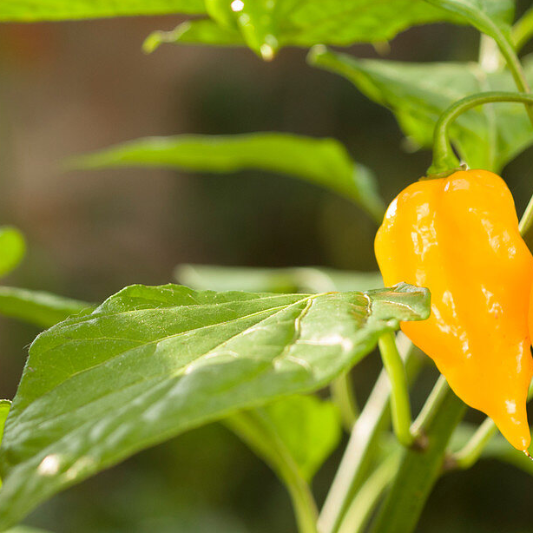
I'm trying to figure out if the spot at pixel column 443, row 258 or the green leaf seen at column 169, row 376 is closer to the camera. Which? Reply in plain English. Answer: Of the spot at pixel column 443, row 258 and the green leaf seen at column 169, row 376, the lower depth value goes to the green leaf seen at column 169, row 376.
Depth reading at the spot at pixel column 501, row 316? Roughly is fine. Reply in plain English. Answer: The camera sees the spot at pixel column 501, row 316 at a depth of 219 millimeters.
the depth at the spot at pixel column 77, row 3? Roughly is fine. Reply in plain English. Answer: From the look of it, the spot at pixel column 77, row 3 is 264 millimeters from the camera.
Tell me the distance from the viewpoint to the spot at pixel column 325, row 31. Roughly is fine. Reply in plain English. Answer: The spot at pixel column 325, row 31 has a depth from the camera of 267 millimeters.
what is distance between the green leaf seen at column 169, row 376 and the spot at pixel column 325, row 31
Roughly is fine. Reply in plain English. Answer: The segment joining the green leaf seen at column 169, row 376 and the spot at pixel column 325, row 31 has a length of 109 millimeters.
